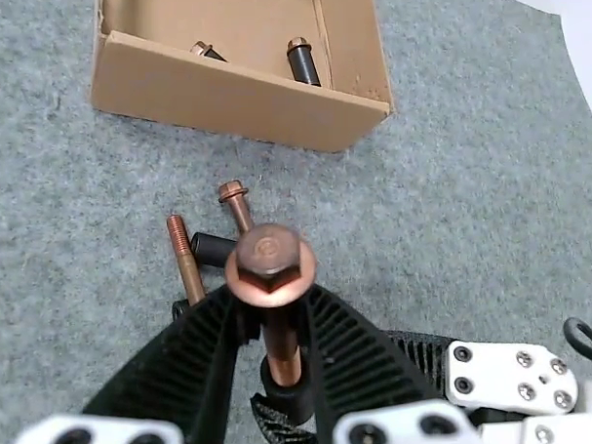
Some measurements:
| point (242, 276) compared to point (102, 209), nearer | Point (242, 276) |
| point (505, 429) compared to point (79, 202), nearer | Point (505, 429) |
| point (577, 80) compared to point (146, 214), nearer | Point (146, 214) |
| estimated depth of point (8, 220) | 23.4 cm |
